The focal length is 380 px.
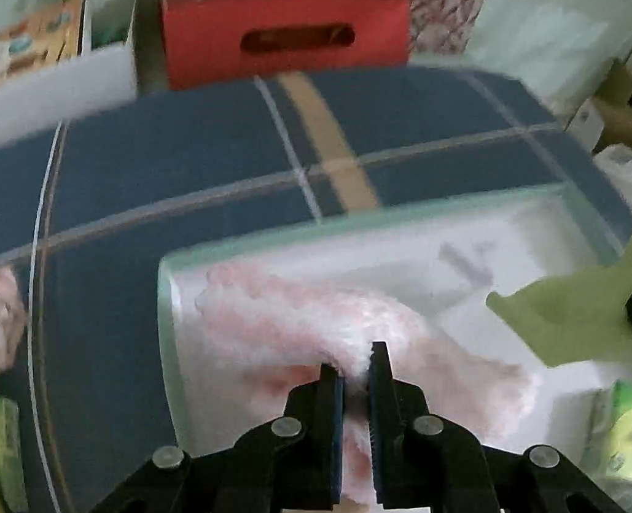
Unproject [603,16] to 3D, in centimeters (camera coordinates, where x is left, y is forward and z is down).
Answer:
(-96.7, 81.9, -84.2)

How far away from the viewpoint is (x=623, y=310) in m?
0.13

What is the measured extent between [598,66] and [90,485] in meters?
1.74

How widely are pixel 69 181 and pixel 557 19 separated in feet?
4.14

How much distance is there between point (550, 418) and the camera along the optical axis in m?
0.18

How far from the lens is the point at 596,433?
0.537 feet

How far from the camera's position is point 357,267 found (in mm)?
221

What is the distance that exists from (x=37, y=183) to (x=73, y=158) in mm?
37

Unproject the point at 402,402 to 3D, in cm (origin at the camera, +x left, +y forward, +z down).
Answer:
(-2.2, 9.2, 3.8)

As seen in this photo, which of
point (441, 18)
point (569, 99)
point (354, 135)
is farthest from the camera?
point (569, 99)

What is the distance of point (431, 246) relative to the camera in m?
0.23

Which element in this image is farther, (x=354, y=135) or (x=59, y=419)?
(x=354, y=135)

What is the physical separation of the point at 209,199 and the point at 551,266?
0.806 feet

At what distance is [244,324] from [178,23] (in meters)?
0.37

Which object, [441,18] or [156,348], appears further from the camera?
[441,18]

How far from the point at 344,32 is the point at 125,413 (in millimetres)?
476

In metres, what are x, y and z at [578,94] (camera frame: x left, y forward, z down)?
(-1.044, 1.155, -0.664)

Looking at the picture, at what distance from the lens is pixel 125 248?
21.8cm

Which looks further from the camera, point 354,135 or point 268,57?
point 268,57

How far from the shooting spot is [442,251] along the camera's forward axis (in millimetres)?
234

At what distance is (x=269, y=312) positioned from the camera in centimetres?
13.6

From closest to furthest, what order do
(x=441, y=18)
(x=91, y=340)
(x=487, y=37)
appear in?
(x=91, y=340) → (x=441, y=18) → (x=487, y=37)

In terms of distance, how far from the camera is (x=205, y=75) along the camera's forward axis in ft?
1.29
